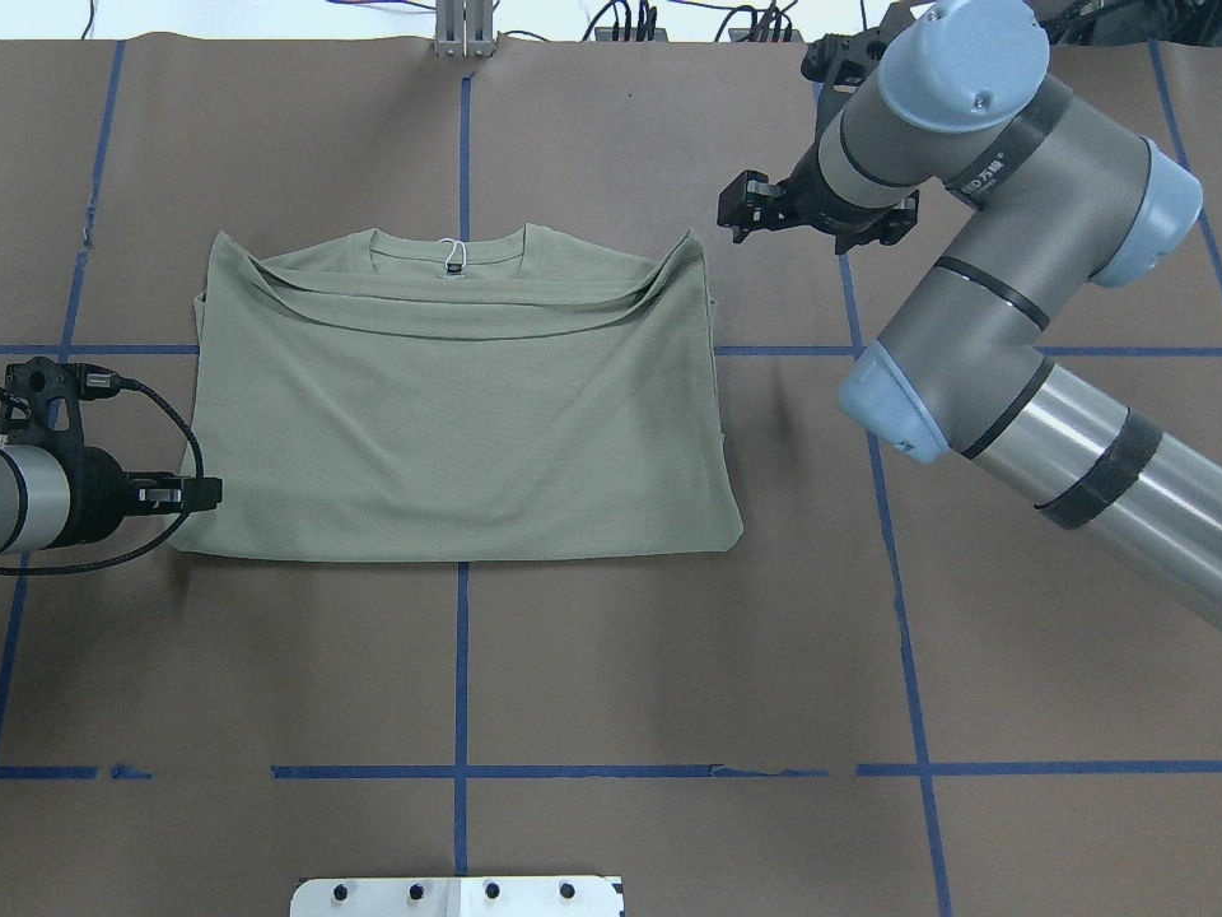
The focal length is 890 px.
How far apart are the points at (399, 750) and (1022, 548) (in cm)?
60.1
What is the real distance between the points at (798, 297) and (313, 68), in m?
0.60
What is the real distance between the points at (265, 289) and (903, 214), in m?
0.59
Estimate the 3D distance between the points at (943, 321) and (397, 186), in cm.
61.4
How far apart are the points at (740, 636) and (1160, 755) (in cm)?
36.8
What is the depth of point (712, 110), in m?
1.02
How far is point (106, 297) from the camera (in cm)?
92.2
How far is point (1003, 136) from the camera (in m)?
0.50
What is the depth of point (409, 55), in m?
1.02
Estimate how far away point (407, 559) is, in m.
0.82
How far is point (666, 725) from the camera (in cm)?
77.5
